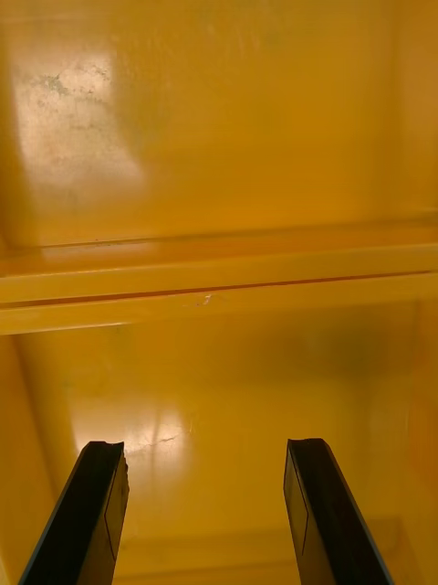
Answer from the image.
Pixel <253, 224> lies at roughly 24.6 centimetres from the camera.
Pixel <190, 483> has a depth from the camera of 30.1 centimetres.
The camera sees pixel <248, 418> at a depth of 28.6 centimetres.
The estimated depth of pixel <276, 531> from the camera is 31.8 centimetres.
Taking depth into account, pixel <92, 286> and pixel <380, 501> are 31.0 centimetres apart.
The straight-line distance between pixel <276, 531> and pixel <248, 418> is 12.3 centimetres.
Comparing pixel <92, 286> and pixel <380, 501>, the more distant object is pixel <380, 501>.
